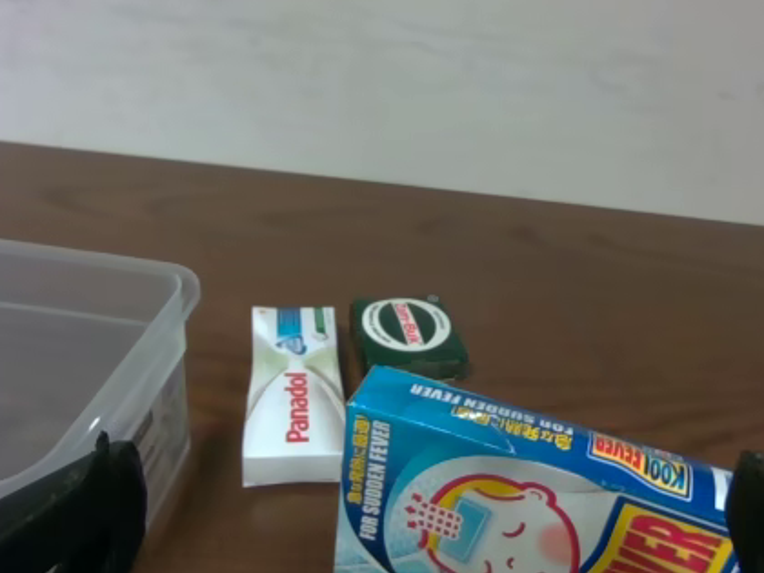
Q: Is a small leftward camera yaw a good way to centre the container @ (22, 335)?
A: yes
Q: If a hook dragged the container @ (22, 335) horizontally until it reached the nearer side edge of the picture, would it move right or left?
A: left
